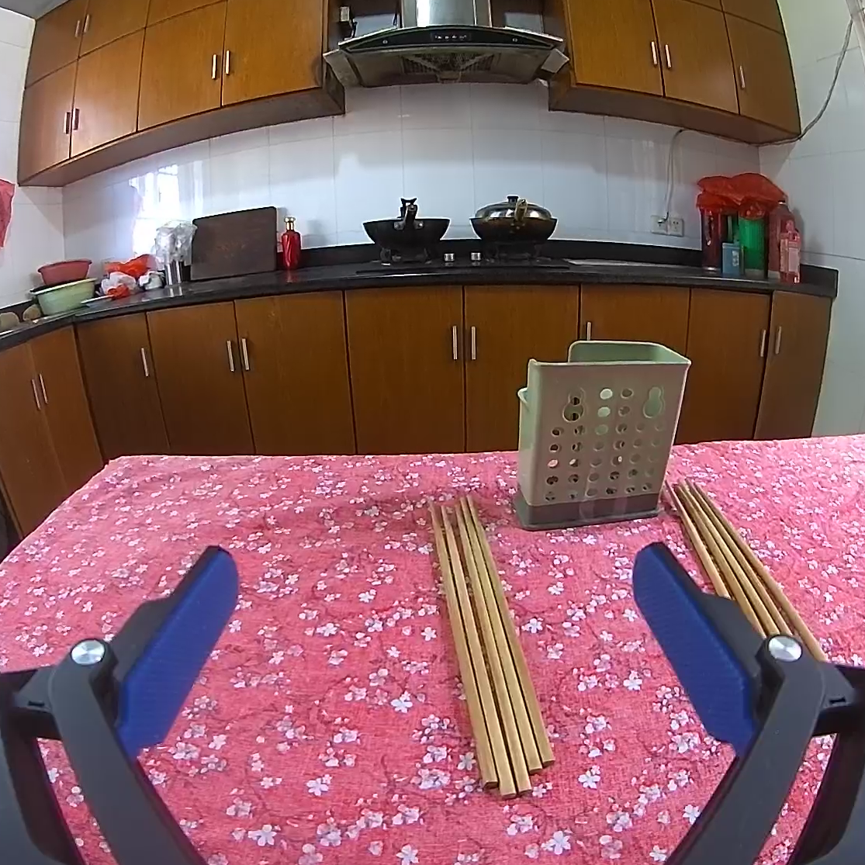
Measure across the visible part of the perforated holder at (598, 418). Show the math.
Real size ≈ 15.6 cm
Edges: (600, 522), (605, 341)
Size in pixels = sqrt((605 - 600)^2 + (522 - 341)^2) = 181 px
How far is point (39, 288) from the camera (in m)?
1.665
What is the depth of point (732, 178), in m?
1.699
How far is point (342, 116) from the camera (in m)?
1.754
